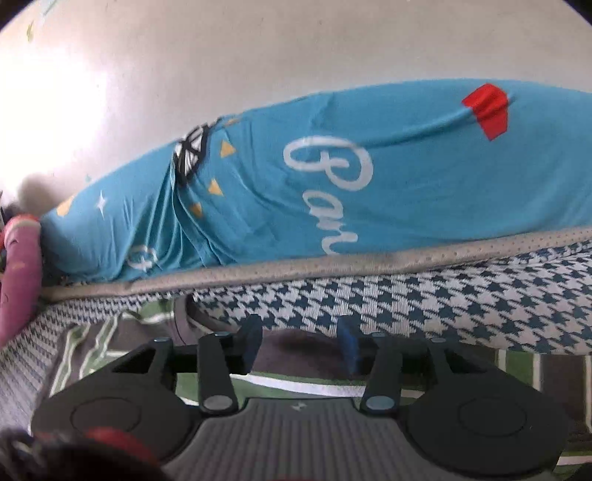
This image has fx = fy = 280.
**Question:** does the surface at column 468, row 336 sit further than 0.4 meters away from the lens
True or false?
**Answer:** False

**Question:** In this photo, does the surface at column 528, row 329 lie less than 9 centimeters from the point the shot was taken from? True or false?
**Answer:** False

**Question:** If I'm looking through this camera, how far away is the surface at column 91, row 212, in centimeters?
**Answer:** 37 centimeters

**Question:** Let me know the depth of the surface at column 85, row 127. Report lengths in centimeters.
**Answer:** 38 centimeters

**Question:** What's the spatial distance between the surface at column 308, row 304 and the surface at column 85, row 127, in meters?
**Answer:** 0.55 meters

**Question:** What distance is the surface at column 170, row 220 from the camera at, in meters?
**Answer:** 0.32 meters

